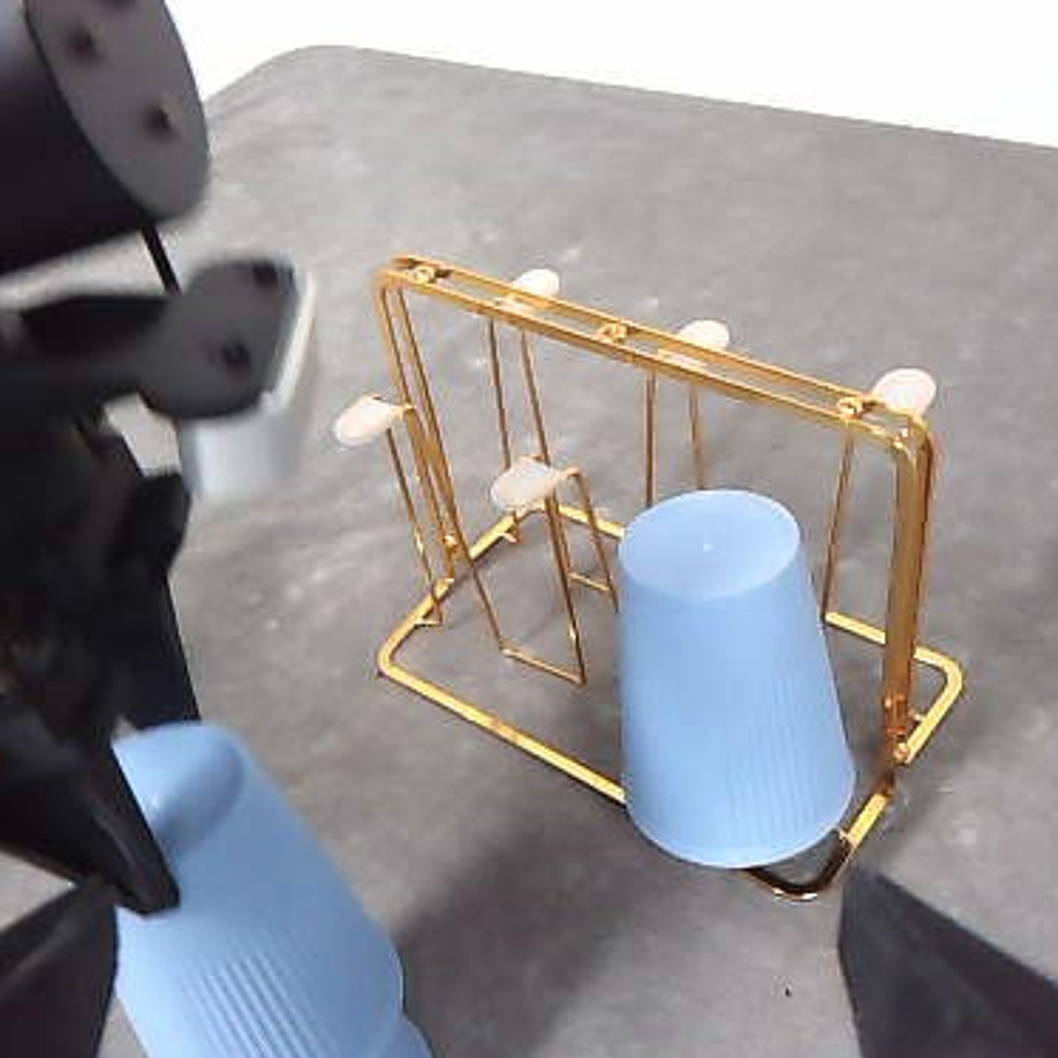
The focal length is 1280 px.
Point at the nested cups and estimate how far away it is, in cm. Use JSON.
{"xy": [256, 968], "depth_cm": 35.5}
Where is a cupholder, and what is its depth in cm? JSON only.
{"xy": [653, 347], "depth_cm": 43.3}
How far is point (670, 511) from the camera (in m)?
0.409
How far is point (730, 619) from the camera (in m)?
0.379
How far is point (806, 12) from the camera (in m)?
0.815
